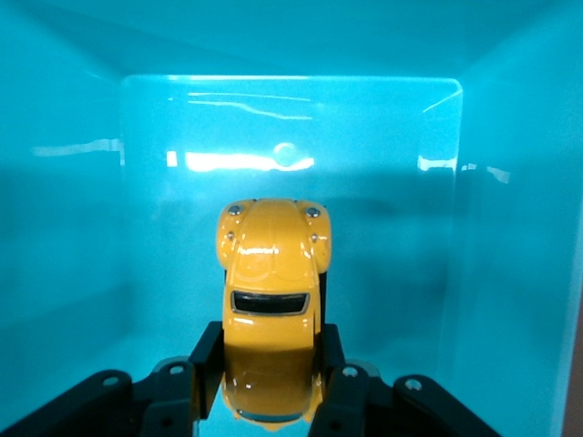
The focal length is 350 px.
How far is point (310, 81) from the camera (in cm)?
22.6
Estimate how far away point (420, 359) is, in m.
0.246
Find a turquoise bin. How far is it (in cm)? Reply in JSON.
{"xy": [424, 117], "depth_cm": 22.4}
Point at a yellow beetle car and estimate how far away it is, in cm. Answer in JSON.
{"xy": [274, 241], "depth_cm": 13.7}
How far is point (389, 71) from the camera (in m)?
0.213
